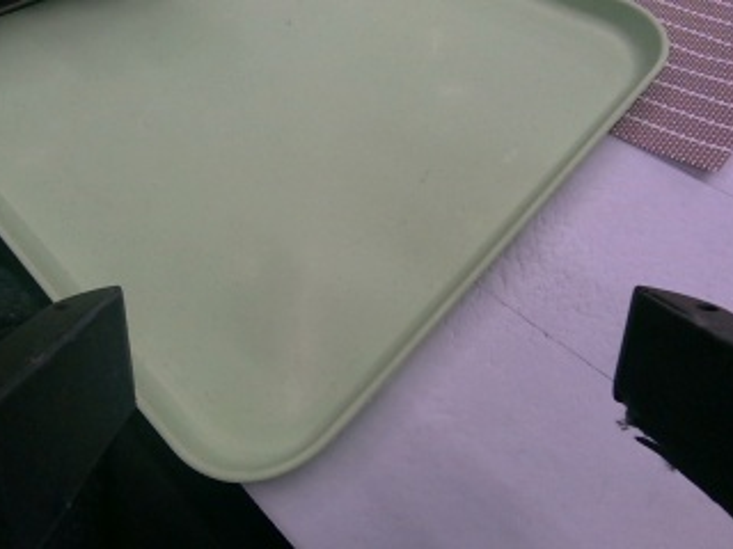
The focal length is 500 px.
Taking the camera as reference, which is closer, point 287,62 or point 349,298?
point 349,298

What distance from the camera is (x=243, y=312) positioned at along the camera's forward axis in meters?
0.186

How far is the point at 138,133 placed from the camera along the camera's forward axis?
0.233m

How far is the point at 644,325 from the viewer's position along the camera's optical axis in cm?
9.2

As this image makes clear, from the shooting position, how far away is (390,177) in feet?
0.691

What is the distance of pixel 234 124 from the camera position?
23.1 cm

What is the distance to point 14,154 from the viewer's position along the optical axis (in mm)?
233

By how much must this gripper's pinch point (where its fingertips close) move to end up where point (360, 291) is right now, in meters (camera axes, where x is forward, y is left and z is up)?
(0.074, 0.002, 0.002)

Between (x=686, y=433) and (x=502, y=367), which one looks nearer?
(x=686, y=433)

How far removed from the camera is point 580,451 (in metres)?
0.161

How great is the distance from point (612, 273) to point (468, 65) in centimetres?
11.7

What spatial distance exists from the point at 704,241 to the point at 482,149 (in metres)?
0.089

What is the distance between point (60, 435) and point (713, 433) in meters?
0.095

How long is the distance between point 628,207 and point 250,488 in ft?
0.575

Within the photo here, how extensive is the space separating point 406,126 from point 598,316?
0.111m

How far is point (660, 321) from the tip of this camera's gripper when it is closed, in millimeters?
56

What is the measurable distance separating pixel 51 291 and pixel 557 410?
0.190 m

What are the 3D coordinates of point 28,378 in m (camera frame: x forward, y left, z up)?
(0.058, 0.042, -0.013)

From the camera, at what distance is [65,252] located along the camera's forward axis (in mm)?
203

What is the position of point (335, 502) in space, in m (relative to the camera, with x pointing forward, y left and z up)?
(0.156, 0.010, -0.072)

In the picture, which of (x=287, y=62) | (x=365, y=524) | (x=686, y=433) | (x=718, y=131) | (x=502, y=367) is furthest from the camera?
(x=287, y=62)

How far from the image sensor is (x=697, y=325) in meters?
0.081

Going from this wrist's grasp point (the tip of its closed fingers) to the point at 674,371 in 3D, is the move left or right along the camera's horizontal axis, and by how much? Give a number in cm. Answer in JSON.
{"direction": "right", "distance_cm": 5.1}

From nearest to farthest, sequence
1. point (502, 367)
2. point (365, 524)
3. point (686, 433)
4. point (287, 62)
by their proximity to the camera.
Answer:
point (686, 433) < point (365, 524) < point (502, 367) < point (287, 62)

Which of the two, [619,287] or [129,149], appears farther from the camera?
[129,149]

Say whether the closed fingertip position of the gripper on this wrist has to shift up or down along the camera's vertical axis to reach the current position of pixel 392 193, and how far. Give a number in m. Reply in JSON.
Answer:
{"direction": "up", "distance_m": 0.042}

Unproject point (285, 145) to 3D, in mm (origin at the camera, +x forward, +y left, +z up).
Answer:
(222, 37, 58)
